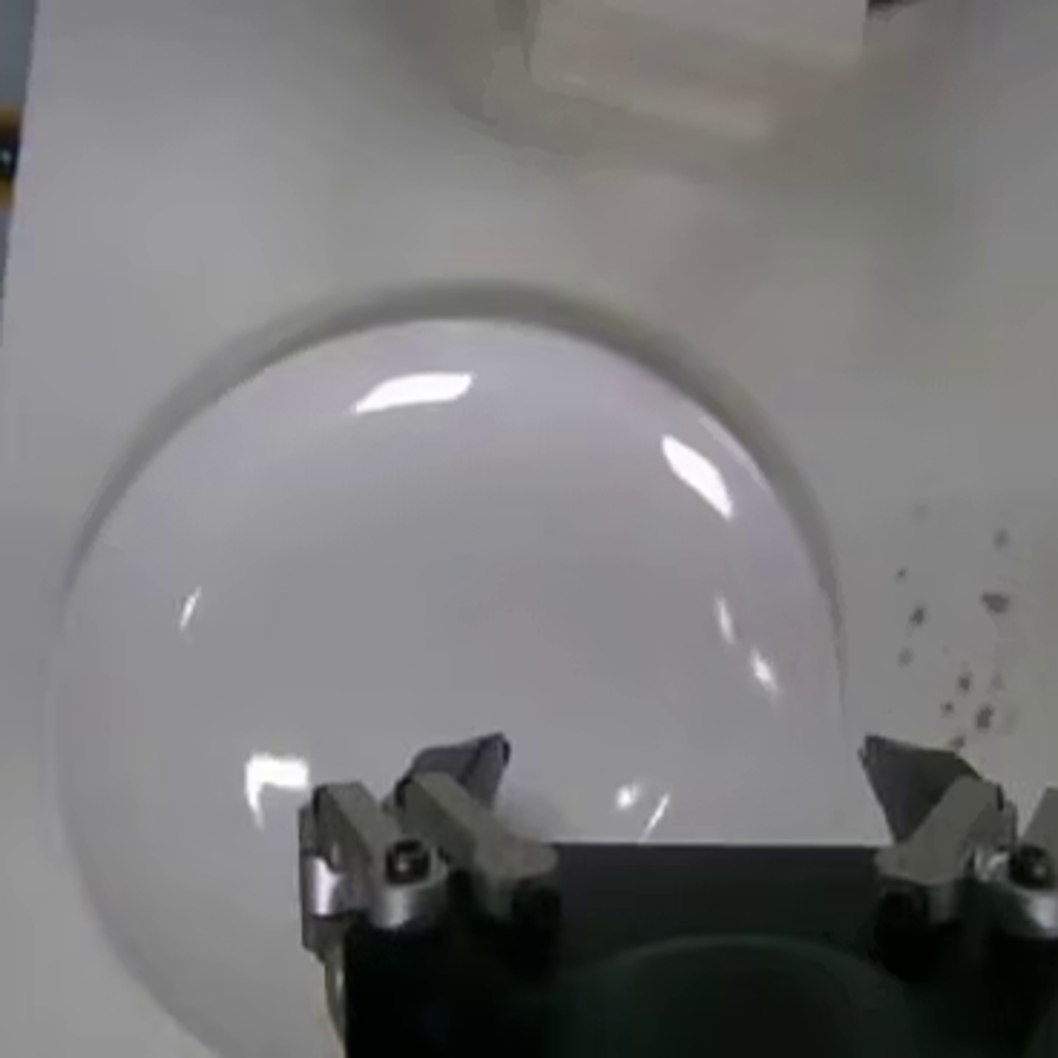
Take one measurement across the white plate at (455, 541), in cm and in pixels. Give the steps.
True size ≈ 30.6 cm
Opposite edges: (61, 800), (790, 518)
Size in the image = √((790 − 61)² + (800 − 518)²) = 782 px
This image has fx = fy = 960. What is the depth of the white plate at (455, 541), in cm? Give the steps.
Depth = focal length × true size / size in the image = 960 × 30.6 / 782 = 37.6 cm
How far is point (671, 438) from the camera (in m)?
0.405
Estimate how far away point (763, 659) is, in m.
0.421
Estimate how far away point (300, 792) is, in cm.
38.6
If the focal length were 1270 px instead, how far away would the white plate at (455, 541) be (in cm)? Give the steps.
Depth = focal length × true size / size in the image = 1270 × 30.6 / 782 = 49.7 cm
